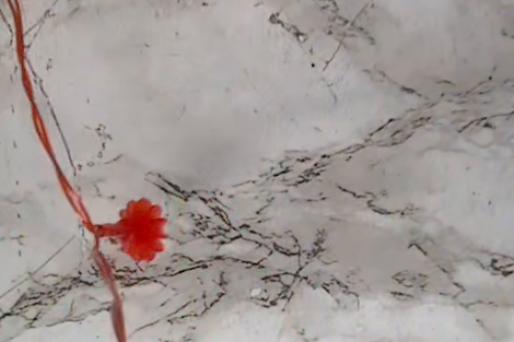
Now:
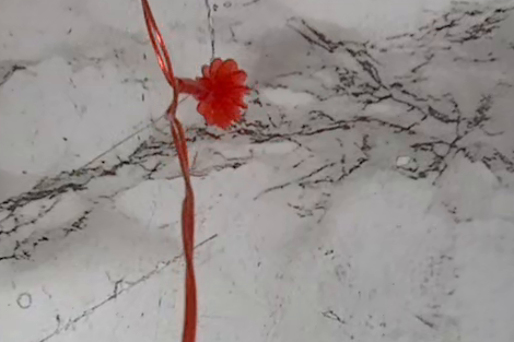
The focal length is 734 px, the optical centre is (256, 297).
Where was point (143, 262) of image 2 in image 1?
out of view
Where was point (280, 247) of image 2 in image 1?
out of view
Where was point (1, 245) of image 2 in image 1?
out of view
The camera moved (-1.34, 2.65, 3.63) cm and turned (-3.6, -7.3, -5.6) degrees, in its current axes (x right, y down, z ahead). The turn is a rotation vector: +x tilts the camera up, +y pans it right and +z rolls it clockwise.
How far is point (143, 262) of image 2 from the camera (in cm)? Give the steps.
Same point in image 1: out of view, so can't triangulate
Estimated depth ≈ 27.0 cm
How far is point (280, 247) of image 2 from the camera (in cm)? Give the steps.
Same point in image 1: out of view, so can't triangulate
Estimated depth ≈ 26.4 cm
